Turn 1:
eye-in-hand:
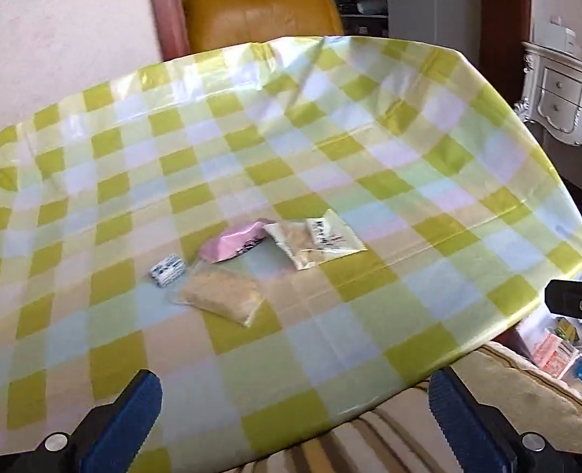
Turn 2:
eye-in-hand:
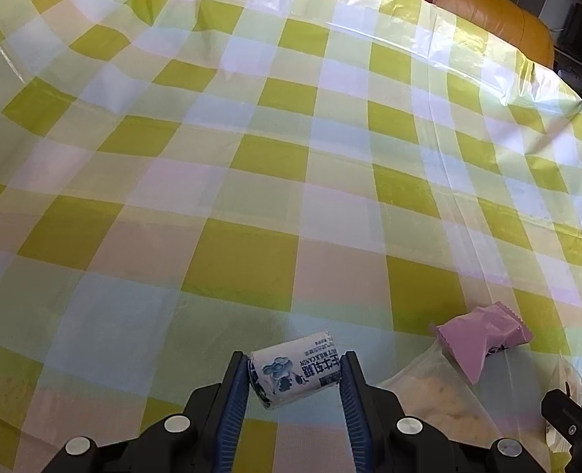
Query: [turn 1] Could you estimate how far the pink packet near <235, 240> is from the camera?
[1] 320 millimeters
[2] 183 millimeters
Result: 1
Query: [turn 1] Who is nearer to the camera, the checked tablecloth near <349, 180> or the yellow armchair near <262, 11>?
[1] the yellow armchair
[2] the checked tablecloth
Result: 2
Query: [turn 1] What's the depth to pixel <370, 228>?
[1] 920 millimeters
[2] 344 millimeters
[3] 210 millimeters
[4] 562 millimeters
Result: 2
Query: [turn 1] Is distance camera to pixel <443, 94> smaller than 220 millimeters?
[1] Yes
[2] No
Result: 2
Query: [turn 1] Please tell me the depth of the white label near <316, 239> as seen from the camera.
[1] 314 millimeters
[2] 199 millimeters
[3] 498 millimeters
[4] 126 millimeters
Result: 1
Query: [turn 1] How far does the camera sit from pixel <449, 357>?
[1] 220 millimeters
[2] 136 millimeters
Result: 1
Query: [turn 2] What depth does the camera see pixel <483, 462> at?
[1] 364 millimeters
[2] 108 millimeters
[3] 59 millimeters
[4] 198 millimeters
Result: 3
